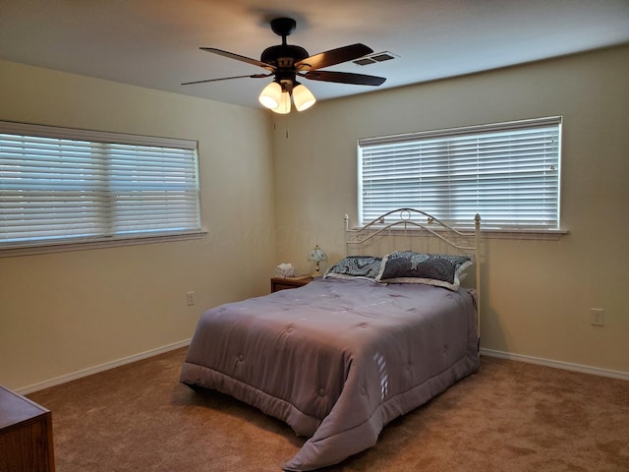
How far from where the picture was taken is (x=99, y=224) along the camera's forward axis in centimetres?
387

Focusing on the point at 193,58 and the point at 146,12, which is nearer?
the point at 146,12

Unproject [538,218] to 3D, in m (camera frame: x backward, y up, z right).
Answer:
(-3.75, 0.14, 1.79)

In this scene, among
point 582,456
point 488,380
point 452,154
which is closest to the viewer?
point 582,456

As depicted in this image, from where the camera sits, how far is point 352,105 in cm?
468

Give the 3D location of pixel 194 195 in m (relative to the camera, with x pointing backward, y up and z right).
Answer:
(-4.59, 0.40, -1.18)

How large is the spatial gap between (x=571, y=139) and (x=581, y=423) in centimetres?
203

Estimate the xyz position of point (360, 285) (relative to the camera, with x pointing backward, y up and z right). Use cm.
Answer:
(-391, -41, 38)

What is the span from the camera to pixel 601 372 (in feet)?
11.5

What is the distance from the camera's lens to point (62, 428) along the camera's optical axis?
113 inches

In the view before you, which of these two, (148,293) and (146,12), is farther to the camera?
(148,293)

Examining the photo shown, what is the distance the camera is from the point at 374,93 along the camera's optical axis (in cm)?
452

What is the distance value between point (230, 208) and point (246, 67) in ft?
5.71

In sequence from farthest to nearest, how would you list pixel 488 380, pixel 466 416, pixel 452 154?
pixel 452 154
pixel 488 380
pixel 466 416

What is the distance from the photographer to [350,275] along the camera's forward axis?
13.8ft

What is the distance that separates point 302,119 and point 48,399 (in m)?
3.48

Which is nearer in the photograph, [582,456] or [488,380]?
[582,456]

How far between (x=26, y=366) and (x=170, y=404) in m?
1.19

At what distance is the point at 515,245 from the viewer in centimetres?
382

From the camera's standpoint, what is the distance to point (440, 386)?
3.13m

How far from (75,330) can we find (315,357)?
87.1 inches

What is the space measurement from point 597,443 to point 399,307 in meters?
1.32

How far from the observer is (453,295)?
3535 millimetres
